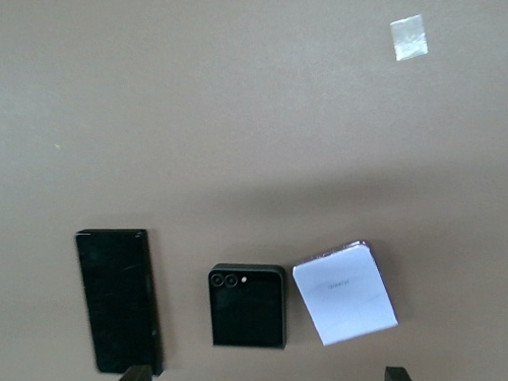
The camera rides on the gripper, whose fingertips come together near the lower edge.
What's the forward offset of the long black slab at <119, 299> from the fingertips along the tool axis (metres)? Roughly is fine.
About 0.22 m, forward only.
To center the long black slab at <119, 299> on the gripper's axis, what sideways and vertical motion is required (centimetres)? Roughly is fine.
Go 16 cm left and 3 cm down.
